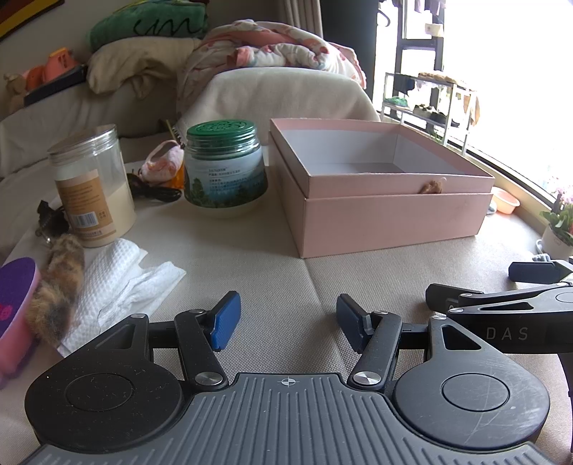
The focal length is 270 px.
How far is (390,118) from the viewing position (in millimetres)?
2762

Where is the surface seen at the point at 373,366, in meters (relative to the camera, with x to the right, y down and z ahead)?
(0.024, 0.036, 0.066)

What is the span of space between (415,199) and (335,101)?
0.278 metres

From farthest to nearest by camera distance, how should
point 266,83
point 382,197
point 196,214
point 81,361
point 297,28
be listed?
point 297,28, point 266,83, point 196,214, point 382,197, point 81,361

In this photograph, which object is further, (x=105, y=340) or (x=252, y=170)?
(x=252, y=170)

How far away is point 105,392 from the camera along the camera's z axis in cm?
4.7

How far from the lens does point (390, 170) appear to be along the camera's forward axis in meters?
0.367

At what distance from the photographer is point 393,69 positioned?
2560 mm

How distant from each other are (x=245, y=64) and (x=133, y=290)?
1.648 ft

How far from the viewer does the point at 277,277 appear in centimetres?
19.1

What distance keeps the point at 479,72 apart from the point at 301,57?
2289 millimetres

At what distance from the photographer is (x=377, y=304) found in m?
0.172

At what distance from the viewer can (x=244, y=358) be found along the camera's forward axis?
13.8 cm

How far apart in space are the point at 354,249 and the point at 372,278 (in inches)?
1.19

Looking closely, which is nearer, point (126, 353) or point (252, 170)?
point (126, 353)

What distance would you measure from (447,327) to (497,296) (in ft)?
0.218

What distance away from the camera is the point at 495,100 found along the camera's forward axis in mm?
1547

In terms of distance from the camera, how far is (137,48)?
63.5 centimetres

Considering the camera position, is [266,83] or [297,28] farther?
[297,28]

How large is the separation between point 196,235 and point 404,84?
8.411ft

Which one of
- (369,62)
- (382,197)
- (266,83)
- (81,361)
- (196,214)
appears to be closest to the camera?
(81,361)

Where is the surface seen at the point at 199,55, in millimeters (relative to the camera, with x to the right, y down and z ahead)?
(-230, -469, 547)

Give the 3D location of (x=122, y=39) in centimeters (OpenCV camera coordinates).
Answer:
(-59.3, -70.6, 61.6)
